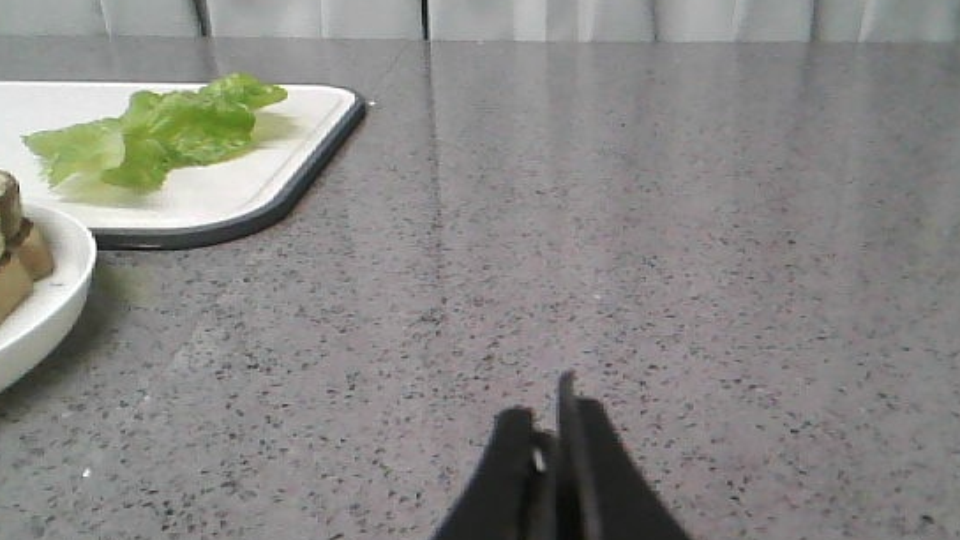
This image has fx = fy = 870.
With the gripper at the image centre, which of its sides is less likely to bump the plate near column 37, row 325, left or right?

right

What sign is the plate near column 37, row 325's horizontal offset from centre if leftward counts as positive, positive or negative?

positive

